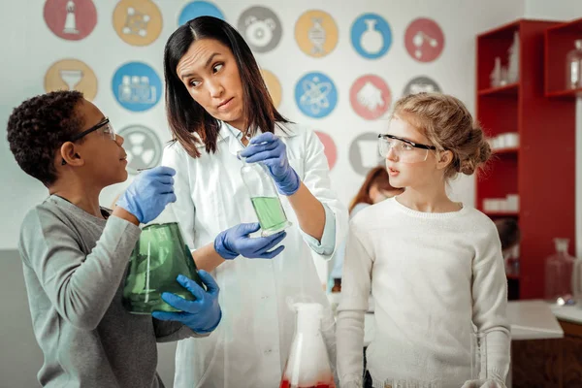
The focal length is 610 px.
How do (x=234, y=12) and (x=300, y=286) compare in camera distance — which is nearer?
(x=300, y=286)

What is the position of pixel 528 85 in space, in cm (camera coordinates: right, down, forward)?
(149, -68, 382)

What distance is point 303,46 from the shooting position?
3982mm

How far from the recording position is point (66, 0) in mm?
3459

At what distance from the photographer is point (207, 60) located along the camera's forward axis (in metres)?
1.43

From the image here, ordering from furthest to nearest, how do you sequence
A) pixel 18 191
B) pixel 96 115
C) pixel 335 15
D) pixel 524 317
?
pixel 335 15, pixel 18 191, pixel 524 317, pixel 96 115

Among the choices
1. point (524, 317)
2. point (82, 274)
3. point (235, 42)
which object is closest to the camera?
point (82, 274)

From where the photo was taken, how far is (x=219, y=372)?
1.46 m

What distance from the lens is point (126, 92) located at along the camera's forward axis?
3.60 meters

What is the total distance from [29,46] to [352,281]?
282 centimetres

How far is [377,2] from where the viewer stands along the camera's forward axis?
13.7 feet

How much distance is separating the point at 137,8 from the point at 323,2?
121 cm

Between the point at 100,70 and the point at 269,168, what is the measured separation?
2.66 metres

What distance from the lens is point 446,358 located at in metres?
1.26

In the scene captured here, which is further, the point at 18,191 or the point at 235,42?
the point at 18,191

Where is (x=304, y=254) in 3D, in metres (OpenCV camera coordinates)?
(0.03, 0.15, 1.55)

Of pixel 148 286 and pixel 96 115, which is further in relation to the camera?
pixel 96 115

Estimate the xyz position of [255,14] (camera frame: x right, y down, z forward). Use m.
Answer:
(-0.22, -1.14, 3.86)

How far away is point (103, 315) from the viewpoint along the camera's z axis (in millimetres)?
1014

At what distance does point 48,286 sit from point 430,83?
12.1ft

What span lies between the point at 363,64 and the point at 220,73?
2832mm

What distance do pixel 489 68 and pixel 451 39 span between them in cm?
34

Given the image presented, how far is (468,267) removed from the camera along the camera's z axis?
130 cm
